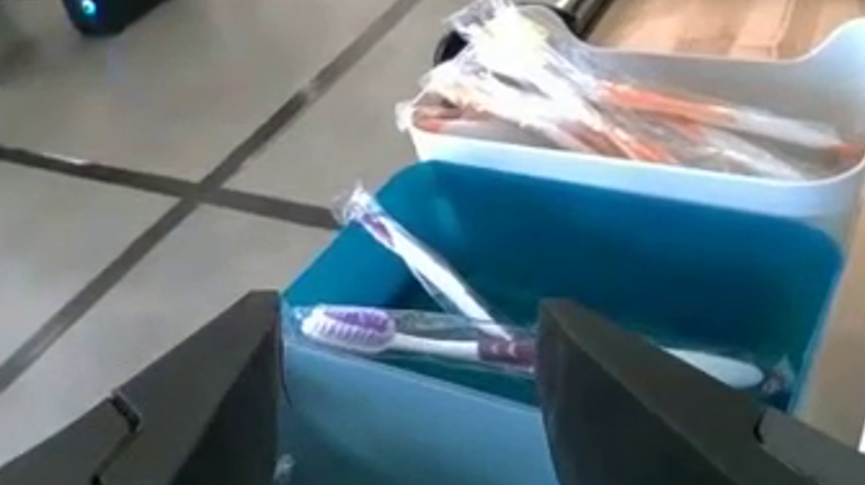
Q: Which one's nearer to the gripper jaws — the blue bin at (618, 259) or the purple toothbrush at (396, 334)?
A: The purple toothbrush
